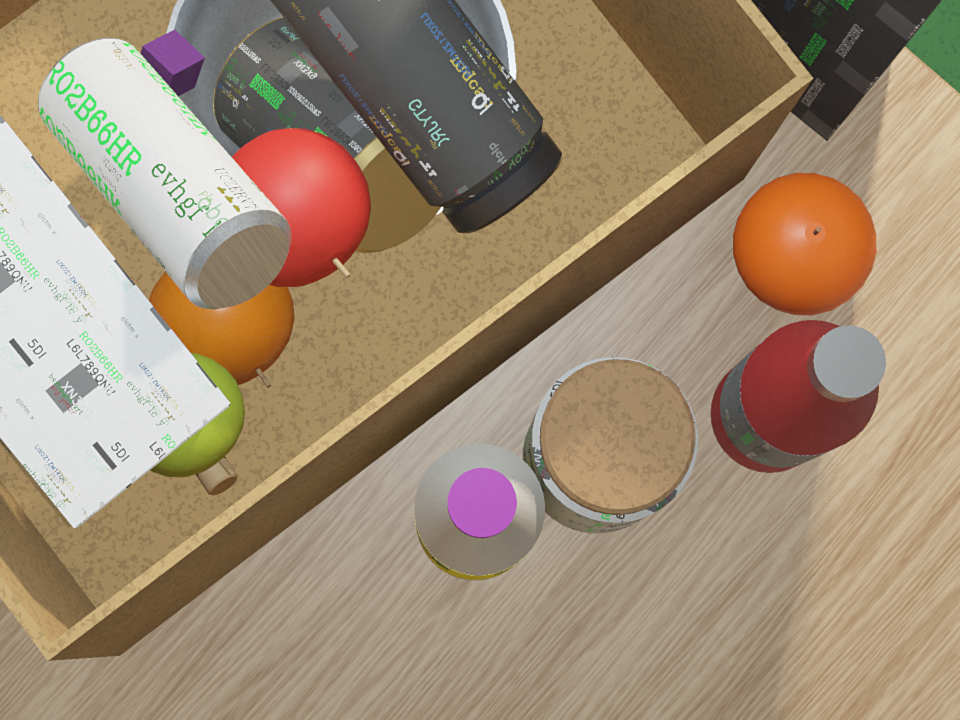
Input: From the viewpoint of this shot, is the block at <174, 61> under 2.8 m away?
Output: Yep.
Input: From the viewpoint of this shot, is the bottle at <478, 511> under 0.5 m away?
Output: Nope.
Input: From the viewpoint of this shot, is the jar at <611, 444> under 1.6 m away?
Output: Yep.
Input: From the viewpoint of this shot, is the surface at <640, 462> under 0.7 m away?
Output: Nope.
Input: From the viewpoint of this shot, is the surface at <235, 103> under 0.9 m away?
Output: Nope.
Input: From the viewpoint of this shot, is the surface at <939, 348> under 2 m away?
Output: Yep.
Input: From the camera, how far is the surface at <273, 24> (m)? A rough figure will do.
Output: ~1.13 m.
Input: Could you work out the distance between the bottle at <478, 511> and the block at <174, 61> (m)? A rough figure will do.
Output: ~0.28 m.
